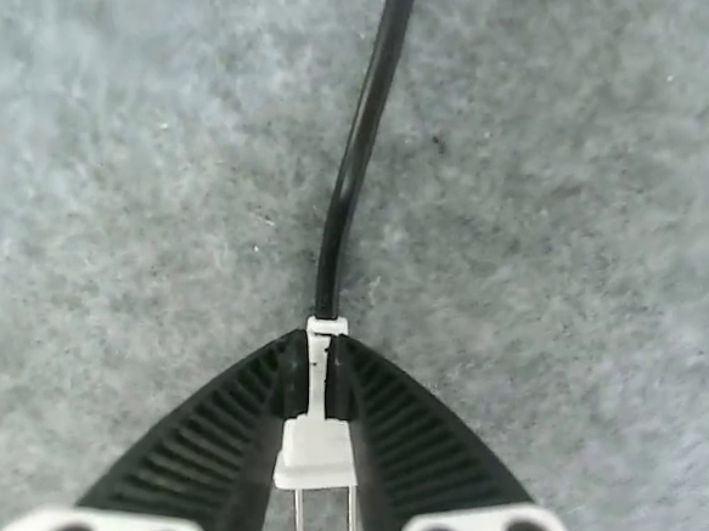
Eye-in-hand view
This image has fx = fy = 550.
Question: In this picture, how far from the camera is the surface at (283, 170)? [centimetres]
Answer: 12.1 cm.

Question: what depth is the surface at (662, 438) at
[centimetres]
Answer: 14.5 cm.

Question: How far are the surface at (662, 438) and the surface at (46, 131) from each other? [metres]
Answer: 0.166 m.

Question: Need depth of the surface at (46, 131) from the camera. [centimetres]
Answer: 11.6 cm.

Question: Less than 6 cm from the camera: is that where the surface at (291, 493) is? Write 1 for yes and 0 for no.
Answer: 0

